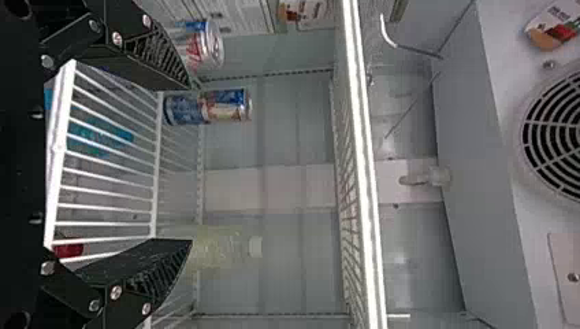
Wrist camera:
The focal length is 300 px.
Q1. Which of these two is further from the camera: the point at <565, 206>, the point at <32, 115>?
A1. point at <565, 206>

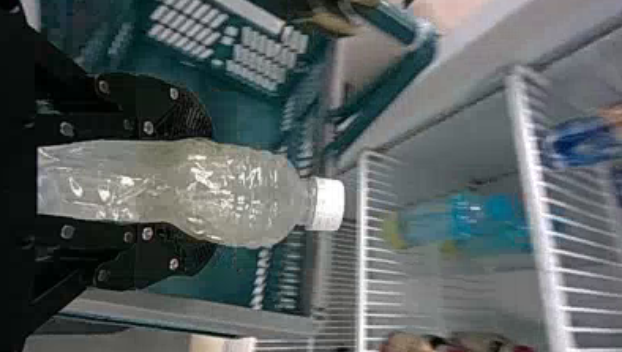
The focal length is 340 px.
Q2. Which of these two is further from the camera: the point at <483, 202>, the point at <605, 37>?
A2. point at <483, 202>

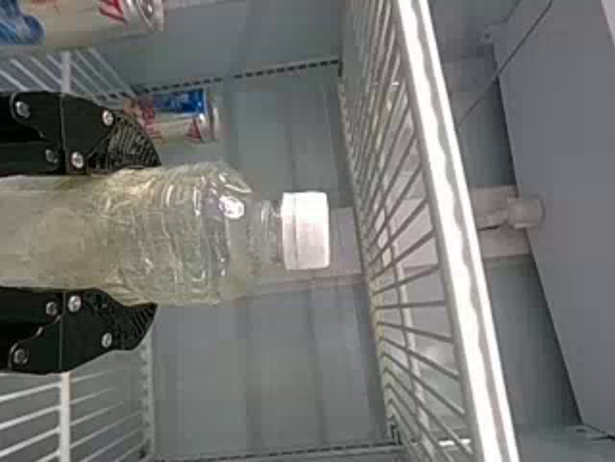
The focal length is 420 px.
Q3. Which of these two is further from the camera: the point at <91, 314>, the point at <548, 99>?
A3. point at <548, 99>

